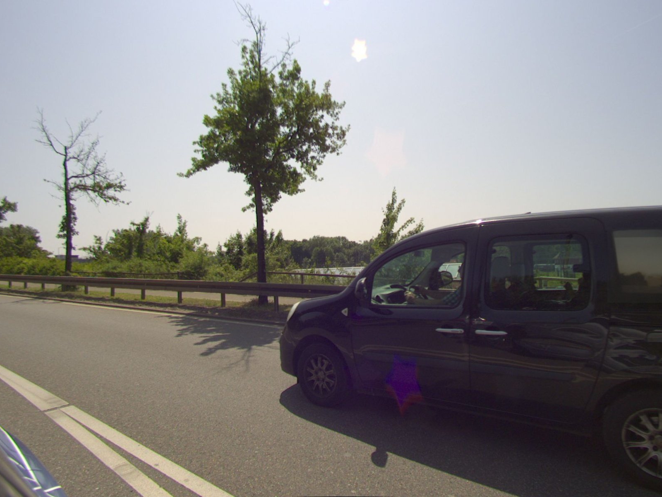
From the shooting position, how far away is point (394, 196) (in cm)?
1379

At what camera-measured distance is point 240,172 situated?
38.8 feet

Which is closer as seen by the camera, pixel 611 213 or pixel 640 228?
pixel 640 228

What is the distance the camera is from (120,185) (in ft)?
62.6

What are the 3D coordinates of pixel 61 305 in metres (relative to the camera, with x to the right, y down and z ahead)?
(-9.05, 1.86, 14.22)

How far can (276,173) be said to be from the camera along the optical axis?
1196 cm

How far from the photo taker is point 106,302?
1381 cm

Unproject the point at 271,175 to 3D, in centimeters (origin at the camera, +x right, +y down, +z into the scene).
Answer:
(-170, -204, 1188)

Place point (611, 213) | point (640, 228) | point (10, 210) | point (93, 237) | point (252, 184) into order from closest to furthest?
point (640, 228)
point (611, 213)
point (252, 184)
point (10, 210)
point (93, 237)

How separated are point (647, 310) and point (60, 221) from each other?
21525mm

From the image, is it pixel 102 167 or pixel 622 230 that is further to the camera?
pixel 102 167

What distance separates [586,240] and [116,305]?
531 inches

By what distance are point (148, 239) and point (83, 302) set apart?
44.5ft

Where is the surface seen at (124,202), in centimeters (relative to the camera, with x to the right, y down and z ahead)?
(-961, -208, 1959)

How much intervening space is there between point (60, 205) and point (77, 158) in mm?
2517

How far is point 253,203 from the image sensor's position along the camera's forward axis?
44.1ft

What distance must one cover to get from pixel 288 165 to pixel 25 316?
8138mm

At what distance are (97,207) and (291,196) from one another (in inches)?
444

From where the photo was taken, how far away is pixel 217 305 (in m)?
11.8

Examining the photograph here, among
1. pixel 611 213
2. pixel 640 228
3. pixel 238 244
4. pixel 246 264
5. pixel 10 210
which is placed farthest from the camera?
pixel 10 210

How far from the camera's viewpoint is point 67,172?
19.2 m

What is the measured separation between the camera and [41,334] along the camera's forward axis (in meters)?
8.41

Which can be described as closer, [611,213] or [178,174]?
[611,213]
